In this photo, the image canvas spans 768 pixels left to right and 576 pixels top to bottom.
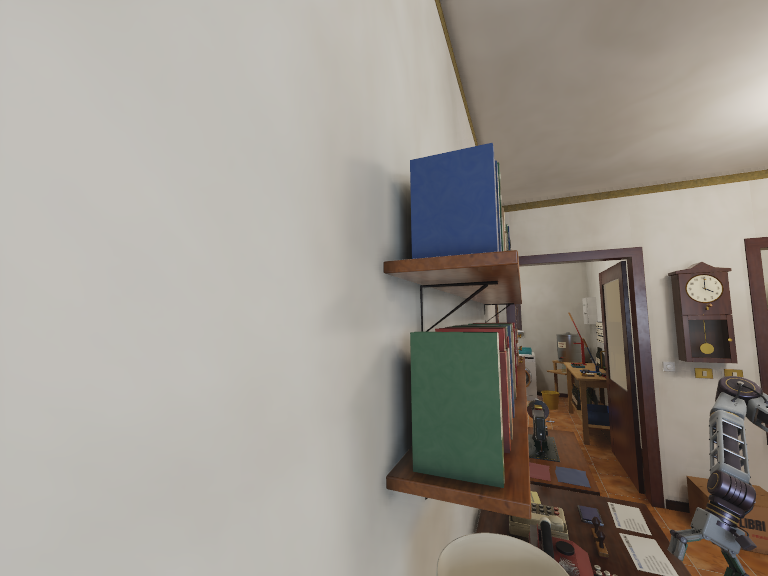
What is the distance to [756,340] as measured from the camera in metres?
2.50

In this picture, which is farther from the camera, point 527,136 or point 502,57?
point 527,136

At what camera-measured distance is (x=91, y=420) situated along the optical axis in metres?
0.18

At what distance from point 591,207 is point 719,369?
1642mm

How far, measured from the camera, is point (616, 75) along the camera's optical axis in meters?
1.54

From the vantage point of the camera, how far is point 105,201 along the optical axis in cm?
19.0

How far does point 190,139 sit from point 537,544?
1.35 m

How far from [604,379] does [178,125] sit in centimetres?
479.7

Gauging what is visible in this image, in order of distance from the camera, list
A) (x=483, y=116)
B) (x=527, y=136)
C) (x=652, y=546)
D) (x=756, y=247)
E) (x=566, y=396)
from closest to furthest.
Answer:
(x=652, y=546), (x=483, y=116), (x=527, y=136), (x=756, y=247), (x=566, y=396)

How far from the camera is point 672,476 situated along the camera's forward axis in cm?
264.4

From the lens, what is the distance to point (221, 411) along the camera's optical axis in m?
0.26

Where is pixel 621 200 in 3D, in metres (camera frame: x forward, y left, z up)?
(2.931, -2.147, 0.791)

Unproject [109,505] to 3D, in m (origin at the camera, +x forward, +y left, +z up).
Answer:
(0.185, 0.157, -0.124)

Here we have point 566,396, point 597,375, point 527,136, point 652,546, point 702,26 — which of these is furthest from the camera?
point 566,396

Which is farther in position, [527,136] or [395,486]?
[527,136]

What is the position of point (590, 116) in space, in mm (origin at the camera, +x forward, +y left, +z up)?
(1853, -1180, 980)

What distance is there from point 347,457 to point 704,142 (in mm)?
3018

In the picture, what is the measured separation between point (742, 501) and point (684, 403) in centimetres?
236.7

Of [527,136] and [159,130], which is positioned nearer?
[159,130]

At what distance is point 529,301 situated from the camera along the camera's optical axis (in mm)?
6632

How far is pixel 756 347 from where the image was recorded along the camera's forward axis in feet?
8.22

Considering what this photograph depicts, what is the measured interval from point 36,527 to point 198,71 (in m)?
0.30

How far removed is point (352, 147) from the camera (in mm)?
484
